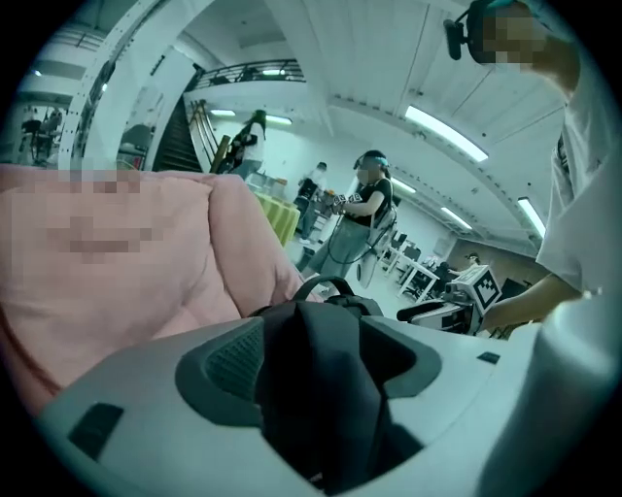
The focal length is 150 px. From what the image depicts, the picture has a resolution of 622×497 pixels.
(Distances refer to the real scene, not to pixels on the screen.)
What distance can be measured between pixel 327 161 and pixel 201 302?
3847 mm

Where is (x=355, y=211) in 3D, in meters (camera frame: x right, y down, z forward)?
(0.343, -0.291, 1.151)

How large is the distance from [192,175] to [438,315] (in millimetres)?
537

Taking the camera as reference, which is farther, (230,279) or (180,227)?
(230,279)

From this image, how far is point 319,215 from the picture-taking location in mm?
3560

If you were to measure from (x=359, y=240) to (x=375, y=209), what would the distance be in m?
0.30

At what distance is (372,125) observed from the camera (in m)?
2.34

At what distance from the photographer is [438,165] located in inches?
90.86

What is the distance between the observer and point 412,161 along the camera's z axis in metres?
2.81

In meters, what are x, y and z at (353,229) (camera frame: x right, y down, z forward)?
(0.348, -0.150, 1.239)

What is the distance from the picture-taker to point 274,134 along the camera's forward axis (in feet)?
11.26

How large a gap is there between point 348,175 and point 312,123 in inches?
68.84

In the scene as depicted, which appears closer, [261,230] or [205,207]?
[205,207]

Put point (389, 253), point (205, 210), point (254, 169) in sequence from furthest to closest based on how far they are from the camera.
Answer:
point (389, 253) → point (254, 169) → point (205, 210)

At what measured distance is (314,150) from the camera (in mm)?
3344

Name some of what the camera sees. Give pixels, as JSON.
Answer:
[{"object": "black shoulder strap", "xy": [316, 388]}]

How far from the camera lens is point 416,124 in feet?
5.42

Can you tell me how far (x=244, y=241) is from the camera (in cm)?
33.9
